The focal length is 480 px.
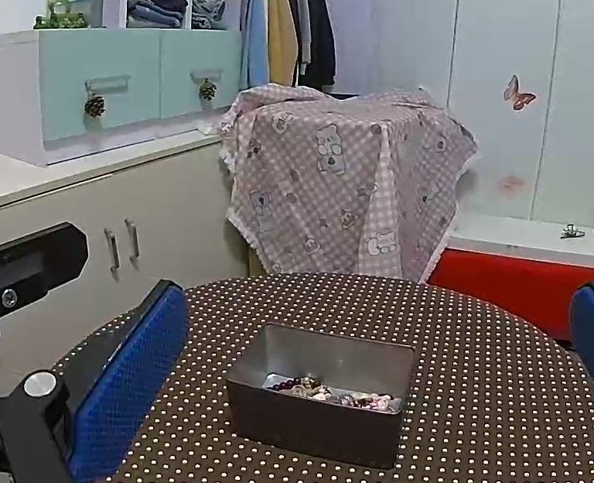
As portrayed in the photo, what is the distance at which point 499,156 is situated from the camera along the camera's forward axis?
5.543 ft

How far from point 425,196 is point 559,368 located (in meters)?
1.074

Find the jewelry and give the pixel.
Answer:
(336, 394)

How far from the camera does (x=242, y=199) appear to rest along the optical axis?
1.367 m

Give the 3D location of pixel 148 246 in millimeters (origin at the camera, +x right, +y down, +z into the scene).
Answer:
(-362, 22, 1136)

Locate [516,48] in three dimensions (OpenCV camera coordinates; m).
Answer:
(0.797, -0.694, 1.514)

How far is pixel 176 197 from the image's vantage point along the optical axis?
1188 mm

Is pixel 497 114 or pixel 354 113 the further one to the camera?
pixel 497 114

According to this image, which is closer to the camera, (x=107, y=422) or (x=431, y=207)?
(x=107, y=422)

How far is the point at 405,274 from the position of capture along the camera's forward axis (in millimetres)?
1281

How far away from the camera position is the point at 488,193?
5.769 ft

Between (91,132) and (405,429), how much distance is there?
0.938 meters

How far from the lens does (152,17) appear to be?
1.089 m

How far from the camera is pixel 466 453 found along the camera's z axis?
0.363 metres

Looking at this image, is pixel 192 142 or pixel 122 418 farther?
pixel 192 142

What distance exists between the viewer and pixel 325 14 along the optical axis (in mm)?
1626

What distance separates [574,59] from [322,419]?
1.645m

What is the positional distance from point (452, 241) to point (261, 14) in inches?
39.16
